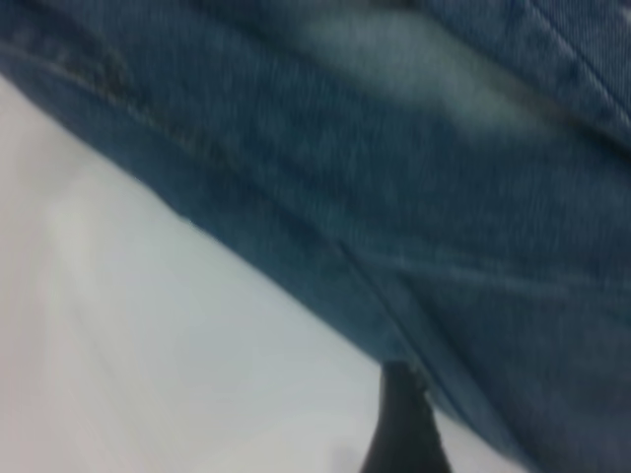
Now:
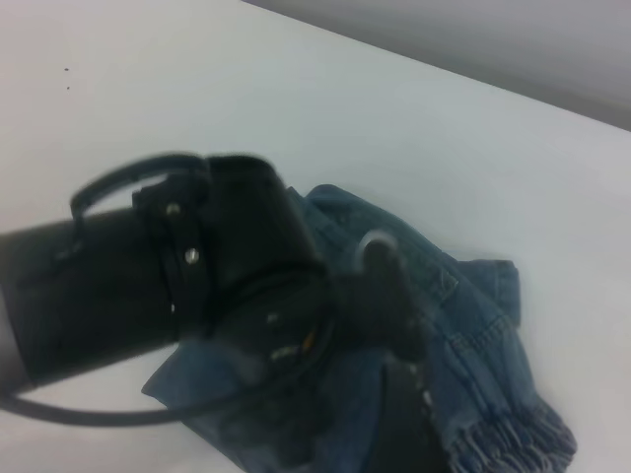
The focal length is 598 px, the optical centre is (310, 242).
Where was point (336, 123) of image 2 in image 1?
out of view
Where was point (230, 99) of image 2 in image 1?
out of view
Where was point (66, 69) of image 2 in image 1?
out of view
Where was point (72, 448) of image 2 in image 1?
out of view
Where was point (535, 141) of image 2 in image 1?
out of view
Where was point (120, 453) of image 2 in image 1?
out of view
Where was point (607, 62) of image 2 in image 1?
out of view
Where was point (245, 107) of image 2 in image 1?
out of view
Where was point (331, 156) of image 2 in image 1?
out of view
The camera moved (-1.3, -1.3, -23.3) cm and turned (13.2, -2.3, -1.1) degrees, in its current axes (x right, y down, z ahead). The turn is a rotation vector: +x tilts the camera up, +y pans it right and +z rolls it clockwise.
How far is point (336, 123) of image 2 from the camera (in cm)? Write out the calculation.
Match in image 1: out of view, so can't triangulate
Estimated depth ≈ 57.2 cm
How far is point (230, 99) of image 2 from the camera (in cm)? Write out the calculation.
Match in image 1: out of view, so can't triangulate
Estimated depth ≈ 59.9 cm
